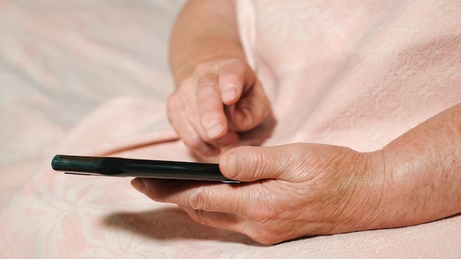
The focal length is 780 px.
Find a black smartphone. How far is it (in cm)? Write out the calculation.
Location: (138, 168)
Endpoints: (51, 162), (237, 181)
Span in the image = √((237 − 51)² + (181 − 162)²) = 187 px
Actual span ≈ 13.0 cm
Depth = focal length × actual span ÷ span in the image = 780 × 13.0 ÷ 187 = 54.2 cm
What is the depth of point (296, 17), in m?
0.73
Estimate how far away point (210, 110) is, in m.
0.64
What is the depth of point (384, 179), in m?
0.60
